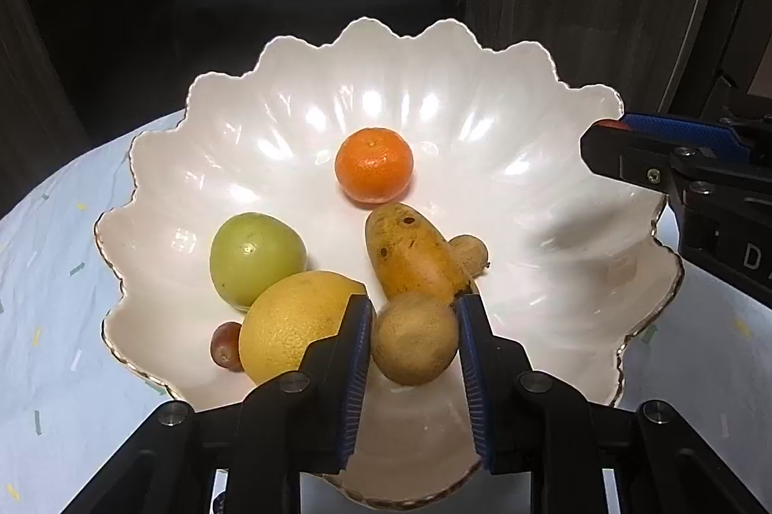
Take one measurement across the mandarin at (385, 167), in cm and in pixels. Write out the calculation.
Physical size ≈ 4.4 cm
Edges: (334, 167), (414, 167)
Size in the image = 414 - 334 = 80 px
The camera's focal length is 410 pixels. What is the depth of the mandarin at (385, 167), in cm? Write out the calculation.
Depth = focal length * physical size / size in the image = 410 * 4.4 / 80 = 22.6 cm
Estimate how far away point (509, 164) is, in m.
0.254
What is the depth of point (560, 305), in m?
0.184
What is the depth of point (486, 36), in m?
0.446
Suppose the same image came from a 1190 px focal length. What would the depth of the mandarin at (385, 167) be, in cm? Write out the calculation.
Depth = focal length * physical size / size in the image = 1190 * 4.4 / 80 = 65.5 cm
